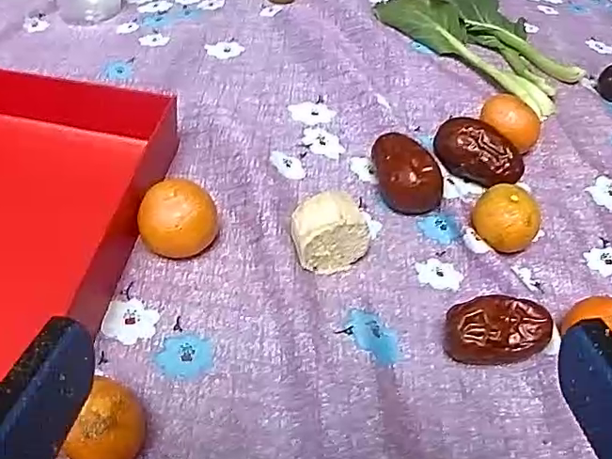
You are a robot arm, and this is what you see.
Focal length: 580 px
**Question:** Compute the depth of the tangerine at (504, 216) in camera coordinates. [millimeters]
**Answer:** 257 mm

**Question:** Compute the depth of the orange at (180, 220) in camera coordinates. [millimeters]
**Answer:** 240 mm

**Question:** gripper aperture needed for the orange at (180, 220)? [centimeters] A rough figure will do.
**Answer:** 4 cm

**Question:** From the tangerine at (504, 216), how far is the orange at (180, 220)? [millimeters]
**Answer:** 145 mm

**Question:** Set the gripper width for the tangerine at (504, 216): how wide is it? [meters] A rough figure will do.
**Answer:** 0.03 m

